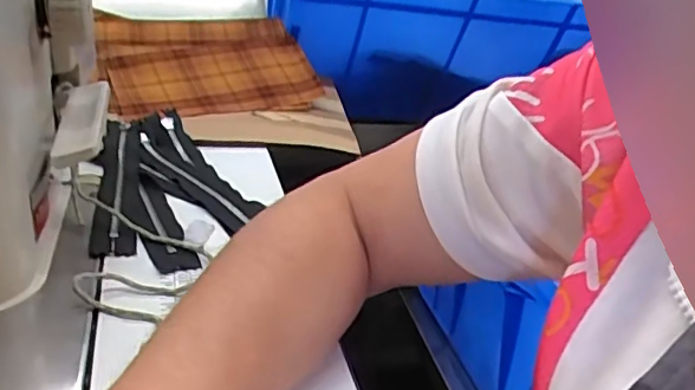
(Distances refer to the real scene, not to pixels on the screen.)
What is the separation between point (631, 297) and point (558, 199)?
55 millimetres

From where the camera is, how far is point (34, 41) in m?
0.365

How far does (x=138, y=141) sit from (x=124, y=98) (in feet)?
0.201

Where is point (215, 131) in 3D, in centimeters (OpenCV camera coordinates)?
(-11.2, -5.4, 56.3)

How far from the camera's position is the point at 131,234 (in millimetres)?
407

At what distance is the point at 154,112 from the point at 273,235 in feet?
0.974

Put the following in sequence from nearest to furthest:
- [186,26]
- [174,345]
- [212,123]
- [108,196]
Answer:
[174,345]
[108,196]
[212,123]
[186,26]

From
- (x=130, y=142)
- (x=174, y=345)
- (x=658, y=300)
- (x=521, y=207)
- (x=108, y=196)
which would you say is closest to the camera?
(x=658, y=300)

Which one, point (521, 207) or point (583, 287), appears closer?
point (583, 287)

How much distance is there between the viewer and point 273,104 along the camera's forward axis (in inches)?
24.22

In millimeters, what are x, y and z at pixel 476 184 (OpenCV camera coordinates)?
(58, -4, 296)

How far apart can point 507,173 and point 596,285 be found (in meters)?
0.065

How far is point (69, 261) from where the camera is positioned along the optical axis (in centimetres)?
39.1

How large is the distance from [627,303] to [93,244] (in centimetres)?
30.9

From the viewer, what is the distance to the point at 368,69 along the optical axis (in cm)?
76.2

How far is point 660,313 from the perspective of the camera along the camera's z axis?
0.231 metres

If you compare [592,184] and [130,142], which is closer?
[592,184]

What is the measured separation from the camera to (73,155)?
0.351m

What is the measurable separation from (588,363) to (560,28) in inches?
22.79

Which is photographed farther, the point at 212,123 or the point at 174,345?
the point at 212,123

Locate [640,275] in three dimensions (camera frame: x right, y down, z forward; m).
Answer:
(0.105, 0.029, 0.237)

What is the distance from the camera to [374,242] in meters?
0.328

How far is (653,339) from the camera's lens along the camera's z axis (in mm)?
230
